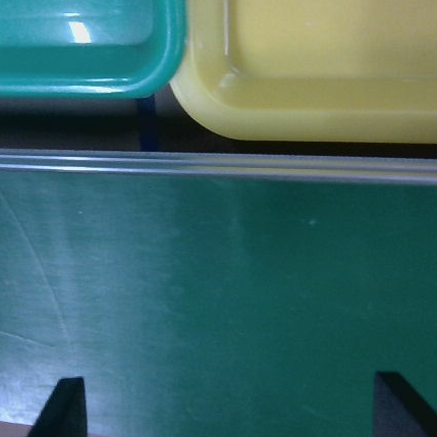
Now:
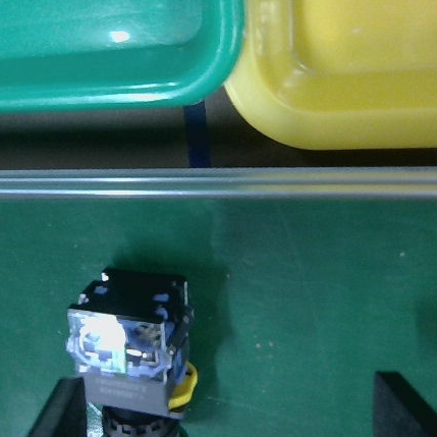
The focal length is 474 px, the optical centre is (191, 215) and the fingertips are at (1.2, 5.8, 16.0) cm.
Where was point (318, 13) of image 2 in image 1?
[249, 28]
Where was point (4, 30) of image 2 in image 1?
out of view
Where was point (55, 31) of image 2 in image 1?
[23, 26]
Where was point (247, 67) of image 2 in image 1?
[188, 69]
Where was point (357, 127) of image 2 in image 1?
[276, 123]
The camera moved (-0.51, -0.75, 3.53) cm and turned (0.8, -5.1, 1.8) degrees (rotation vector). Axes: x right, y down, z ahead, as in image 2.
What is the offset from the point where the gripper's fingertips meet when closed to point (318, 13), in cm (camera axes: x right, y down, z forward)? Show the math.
Same point in image 1: (249, 28)
Lens distortion: small
Without the rotation = (249, 28) rotated by (-0.8, 5.1, -1.8) degrees = (286, 31)
Disparity in x = 286 - 318 = -32 px
Pixels from centre = 286 - 191 = 95 px
Depth = (focal length · move right - pixels from centre · move ahead) / disparity = (474 · (-0.51) - 95 · 3.53) / (-32) = (-241.74 - 335.35) / (-32) = -577.09 / (-32) = 18.0 cm
Right of the camera = (x - centre x) · depth / focal length = (318 - 191) · 18.0 / 474 = 4.8 cm
Down from the camera = (y - centre y) · depth / focal length = (13 - 215) · 18.0 / 474 = -7.7 cm
Offset = (right, down, depth) - fingertips = (4.8, -7.7, 18.0) - (1.2, 5.8, 16.0) = (3.6, -13.5, 2.0) cm
If I closed now, would that point be between the fingertips? no
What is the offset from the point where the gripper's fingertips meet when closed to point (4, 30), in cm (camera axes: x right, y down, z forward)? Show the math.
Same point in image 1: out of view, so can't triangulate
Estimated depth ≈ 21.6 cm
Right of the camera = (x - centre x) · depth / focal length = (4 - 191) · 21.6 / 474 = -8.5 cm
Down from the camera = (y - centre y) · depth / focal length = (30 - 215) · 21.6 / 474 = -8.4 cm
Offset = (right, down, depth) - fingertips = (-8.5, -8.4, 21.6) - (1.2, 5.8, 16.0) = (-9.7, -14.2, 5.6) cm
If I closed now, would that point be between the fingertips? no
